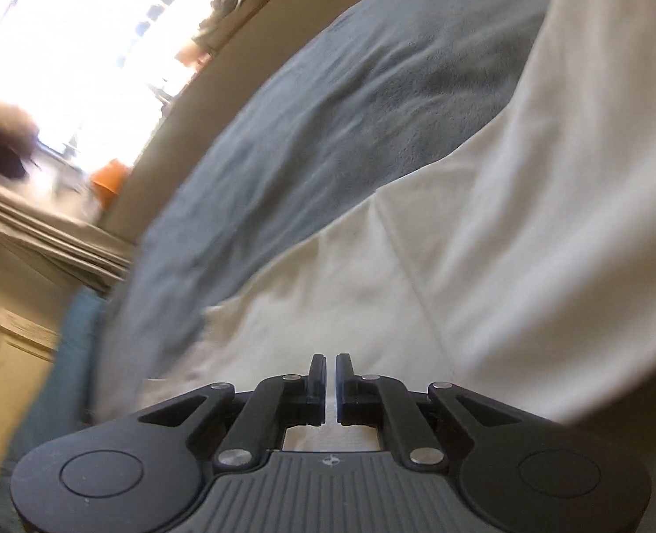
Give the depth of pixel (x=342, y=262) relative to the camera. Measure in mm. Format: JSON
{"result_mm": 225}
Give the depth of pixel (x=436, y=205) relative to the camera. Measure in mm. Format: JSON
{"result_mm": 188}
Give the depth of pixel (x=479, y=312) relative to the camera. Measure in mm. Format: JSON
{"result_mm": 140}
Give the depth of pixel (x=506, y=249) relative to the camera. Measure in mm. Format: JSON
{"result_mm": 147}
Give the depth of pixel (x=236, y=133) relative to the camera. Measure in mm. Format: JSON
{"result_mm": 598}
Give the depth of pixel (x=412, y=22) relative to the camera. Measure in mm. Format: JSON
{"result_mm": 328}
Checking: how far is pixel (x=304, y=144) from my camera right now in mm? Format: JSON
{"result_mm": 350}
